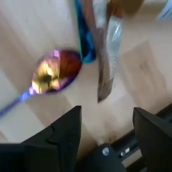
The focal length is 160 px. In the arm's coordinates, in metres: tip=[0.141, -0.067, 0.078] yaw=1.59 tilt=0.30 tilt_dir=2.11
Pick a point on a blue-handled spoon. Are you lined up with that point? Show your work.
Blue-handled spoon: at (58, 71)
Spot straight below the gripper: (82, 85)
Error right in the image ~ -0.031 m
Error up in the image ~ 0.020 m
Image right, in the arm's axes = (cos(yaw), sin(yaw)) = (cos(1.59), sin(1.59)) = (-0.019, 1.000)
Image up, in the arm's axes = (-sin(yaw), cos(yaw)) = (-1.000, -0.019)
Move = error right * image right + error up * image up = -0.031 * (-0.019, 1.000) + 0.020 * (-1.000, -0.019) = (-0.019, -0.031) m
Target = tip + move = (0.141, -0.067) + (-0.019, -0.031) = (0.122, -0.098) m
Distance to move = sqrt((-0.019)**2 + (-0.031)**2) = 0.036 m
Lined up (within 0.02 m)? 0.036 >= 0.02, so no
